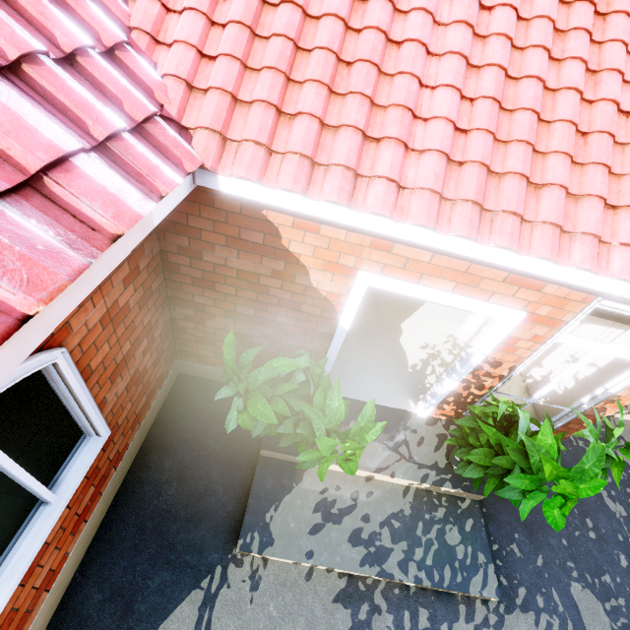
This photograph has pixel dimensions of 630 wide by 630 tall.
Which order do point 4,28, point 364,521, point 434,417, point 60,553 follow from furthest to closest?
point 434,417, point 364,521, point 60,553, point 4,28

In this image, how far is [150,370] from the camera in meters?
3.68

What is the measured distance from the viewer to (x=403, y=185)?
7.86 feet

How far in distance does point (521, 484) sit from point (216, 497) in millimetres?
3210

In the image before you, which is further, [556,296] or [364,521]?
[364,521]

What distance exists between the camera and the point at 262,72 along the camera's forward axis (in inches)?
92.6

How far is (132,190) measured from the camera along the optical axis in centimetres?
174

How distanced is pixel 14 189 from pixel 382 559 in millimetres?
4437

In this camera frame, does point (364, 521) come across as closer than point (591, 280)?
No

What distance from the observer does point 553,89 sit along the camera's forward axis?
2.59 meters

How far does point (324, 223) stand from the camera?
9.18 feet

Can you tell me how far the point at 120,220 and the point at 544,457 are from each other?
11.1ft

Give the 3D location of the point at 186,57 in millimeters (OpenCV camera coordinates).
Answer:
(-933, -1869, 2287)

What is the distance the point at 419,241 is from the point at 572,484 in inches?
96.4

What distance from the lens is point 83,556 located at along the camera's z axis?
3.14 m

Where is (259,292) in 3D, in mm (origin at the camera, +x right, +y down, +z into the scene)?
(-610, -243, 3453)

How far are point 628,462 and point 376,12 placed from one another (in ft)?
24.6

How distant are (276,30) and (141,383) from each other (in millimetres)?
3536

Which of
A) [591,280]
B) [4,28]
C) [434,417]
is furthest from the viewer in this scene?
[434,417]

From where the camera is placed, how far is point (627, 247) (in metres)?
2.47

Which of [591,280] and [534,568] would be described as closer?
[591,280]

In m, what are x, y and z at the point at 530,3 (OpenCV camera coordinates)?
(1.81, -2.62, 2.65)

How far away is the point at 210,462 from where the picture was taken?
3.99 meters
